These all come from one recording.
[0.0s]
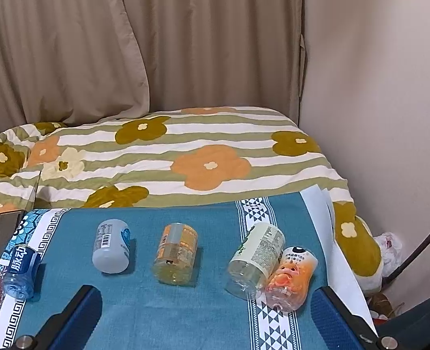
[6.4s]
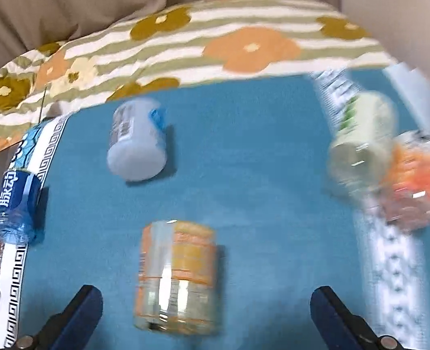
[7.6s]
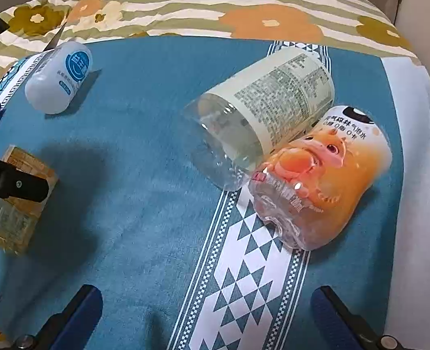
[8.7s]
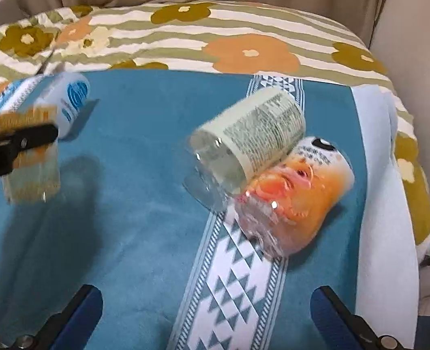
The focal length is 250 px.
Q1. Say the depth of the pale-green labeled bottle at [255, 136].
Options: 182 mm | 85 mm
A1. 182 mm

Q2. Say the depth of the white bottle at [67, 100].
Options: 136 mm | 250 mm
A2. 250 mm

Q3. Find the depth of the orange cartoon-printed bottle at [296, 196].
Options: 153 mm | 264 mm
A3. 153 mm

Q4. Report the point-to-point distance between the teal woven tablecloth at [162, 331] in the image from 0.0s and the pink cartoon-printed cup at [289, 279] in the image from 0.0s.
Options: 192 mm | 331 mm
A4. 192 mm

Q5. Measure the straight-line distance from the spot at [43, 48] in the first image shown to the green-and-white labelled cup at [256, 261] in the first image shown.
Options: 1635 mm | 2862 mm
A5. 1635 mm

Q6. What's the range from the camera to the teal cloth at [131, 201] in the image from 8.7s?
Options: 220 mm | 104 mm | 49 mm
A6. 220 mm

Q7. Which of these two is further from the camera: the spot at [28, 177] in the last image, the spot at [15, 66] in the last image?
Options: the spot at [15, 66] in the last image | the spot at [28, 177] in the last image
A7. the spot at [15, 66] in the last image

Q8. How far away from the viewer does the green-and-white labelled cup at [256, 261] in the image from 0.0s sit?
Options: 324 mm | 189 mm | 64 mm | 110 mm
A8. 324 mm

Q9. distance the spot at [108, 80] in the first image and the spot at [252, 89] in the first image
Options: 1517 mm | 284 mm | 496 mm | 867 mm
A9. 867 mm

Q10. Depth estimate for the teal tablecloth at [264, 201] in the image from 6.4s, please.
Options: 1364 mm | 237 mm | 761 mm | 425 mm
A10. 237 mm

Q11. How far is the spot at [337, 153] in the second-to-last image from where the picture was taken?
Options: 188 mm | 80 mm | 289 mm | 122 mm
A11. 122 mm

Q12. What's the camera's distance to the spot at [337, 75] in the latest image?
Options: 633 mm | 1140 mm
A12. 633 mm

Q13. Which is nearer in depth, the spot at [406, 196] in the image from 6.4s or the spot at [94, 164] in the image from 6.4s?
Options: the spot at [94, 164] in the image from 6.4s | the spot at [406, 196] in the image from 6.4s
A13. the spot at [406, 196] in the image from 6.4s

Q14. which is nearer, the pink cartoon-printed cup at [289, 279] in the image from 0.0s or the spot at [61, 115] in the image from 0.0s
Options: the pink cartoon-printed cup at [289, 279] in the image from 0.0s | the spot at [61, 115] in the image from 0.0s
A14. the pink cartoon-printed cup at [289, 279] in the image from 0.0s

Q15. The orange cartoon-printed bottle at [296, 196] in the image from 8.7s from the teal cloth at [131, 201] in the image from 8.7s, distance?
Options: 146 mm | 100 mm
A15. 146 mm

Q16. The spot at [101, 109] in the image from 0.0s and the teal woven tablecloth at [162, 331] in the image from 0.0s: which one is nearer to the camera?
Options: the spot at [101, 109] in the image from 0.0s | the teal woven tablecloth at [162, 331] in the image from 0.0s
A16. the teal woven tablecloth at [162, 331] in the image from 0.0s

